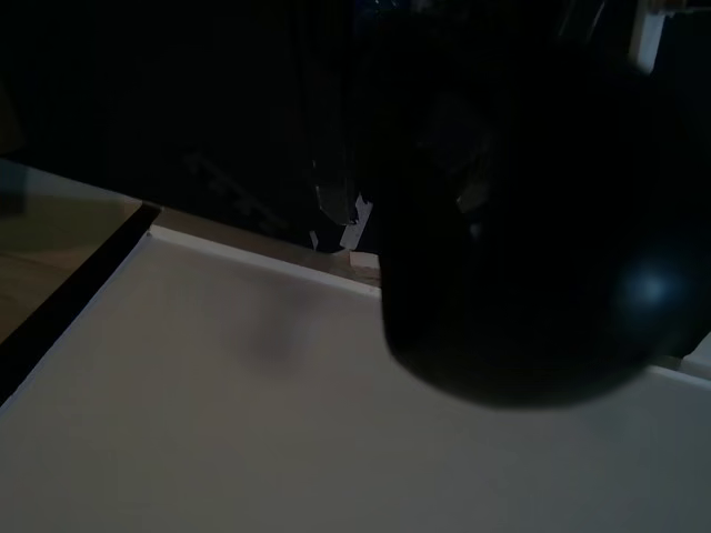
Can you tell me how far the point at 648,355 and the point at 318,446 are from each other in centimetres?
31.1

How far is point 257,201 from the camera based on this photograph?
2.145 ft

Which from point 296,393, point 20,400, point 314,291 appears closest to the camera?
point 20,400

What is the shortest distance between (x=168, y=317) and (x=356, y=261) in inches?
12.37

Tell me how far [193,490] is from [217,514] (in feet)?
0.07

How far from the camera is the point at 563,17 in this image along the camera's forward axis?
0.07m

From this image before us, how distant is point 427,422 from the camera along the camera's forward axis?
0.41 meters

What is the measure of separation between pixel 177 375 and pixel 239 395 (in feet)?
0.17

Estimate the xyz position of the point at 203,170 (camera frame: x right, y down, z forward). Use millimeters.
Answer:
(-215, -146, 625)

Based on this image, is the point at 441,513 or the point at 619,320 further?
the point at 441,513

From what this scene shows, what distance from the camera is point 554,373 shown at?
0.206 feet

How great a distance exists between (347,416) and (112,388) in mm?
185

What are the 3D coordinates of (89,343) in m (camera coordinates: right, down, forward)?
(-0.214, 0.056, 0.353)

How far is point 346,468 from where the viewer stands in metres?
0.33

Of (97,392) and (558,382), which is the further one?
(97,392)

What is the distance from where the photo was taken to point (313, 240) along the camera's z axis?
0.68 m

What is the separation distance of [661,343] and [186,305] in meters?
0.45

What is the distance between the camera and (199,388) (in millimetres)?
352

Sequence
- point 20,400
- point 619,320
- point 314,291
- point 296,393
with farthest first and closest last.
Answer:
point 314,291 > point 296,393 > point 20,400 > point 619,320

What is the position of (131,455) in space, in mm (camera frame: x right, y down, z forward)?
(-141, 115, 277)

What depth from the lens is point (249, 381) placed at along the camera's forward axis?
0.38m

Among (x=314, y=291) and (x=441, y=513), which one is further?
(x=314, y=291)

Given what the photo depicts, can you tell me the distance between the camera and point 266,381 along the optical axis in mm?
389
